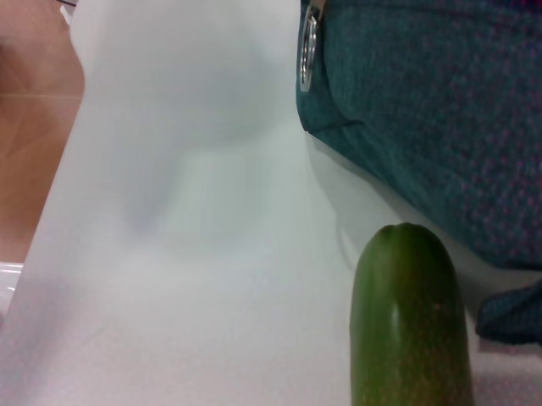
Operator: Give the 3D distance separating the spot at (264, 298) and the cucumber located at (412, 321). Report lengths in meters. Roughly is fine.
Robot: around 0.08m
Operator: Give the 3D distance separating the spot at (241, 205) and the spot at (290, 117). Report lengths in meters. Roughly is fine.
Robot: around 0.06m
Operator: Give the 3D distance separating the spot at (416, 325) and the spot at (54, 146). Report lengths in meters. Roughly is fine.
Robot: around 1.19m
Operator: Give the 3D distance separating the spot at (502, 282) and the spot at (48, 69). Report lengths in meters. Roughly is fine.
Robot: around 1.33m
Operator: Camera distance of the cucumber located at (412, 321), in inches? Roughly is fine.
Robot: around 7in
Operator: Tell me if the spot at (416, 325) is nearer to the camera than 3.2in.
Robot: no
